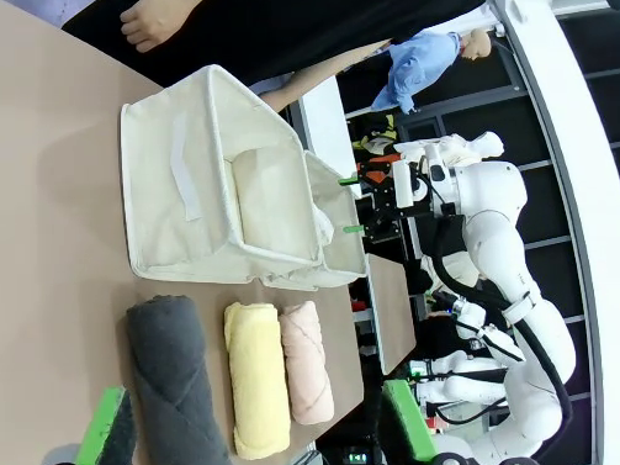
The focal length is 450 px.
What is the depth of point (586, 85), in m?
3.358
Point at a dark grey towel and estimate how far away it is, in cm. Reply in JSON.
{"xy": [190, 455], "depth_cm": 40.8}
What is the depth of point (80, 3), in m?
1.686
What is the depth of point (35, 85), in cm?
39.4
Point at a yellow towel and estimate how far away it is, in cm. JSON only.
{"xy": [253, 334], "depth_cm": 59.4}
